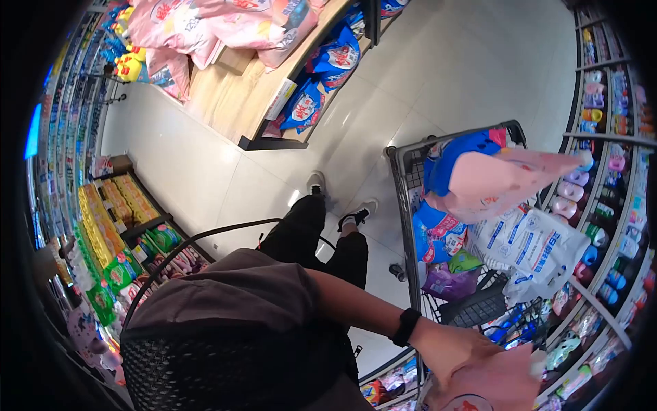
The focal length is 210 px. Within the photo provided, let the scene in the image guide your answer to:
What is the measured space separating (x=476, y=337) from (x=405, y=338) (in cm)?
12.0

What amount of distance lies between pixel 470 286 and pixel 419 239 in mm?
360

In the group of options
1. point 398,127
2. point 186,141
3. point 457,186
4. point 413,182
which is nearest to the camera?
point 457,186

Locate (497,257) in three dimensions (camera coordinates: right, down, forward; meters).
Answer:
(0.456, 0.163, 0.485)

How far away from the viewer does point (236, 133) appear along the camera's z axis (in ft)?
1.964

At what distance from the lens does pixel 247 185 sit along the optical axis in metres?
1.337

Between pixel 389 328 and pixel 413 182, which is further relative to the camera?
pixel 413 182

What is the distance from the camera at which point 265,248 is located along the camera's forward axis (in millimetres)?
535

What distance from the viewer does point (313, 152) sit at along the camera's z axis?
123.4cm

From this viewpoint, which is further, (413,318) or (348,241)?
(348,241)

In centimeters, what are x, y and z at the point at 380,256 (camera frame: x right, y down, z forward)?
(24.8, 36.9, 137.9)

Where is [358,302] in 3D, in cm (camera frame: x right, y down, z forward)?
(2.1, 14.2, 27.4)

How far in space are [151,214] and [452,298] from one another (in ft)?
7.439

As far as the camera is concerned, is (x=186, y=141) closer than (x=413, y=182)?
No

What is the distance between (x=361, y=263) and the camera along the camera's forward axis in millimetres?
731

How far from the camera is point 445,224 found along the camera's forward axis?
1.845ft

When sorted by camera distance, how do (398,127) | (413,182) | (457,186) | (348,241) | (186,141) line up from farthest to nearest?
(186,141), (398,127), (348,241), (413,182), (457,186)

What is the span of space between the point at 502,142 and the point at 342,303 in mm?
507

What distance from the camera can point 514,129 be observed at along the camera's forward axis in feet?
1.250

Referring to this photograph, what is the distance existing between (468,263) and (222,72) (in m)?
1.151

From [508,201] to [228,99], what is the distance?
0.834 meters

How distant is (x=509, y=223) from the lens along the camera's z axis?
0.426m

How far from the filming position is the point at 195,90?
58.1 centimetres
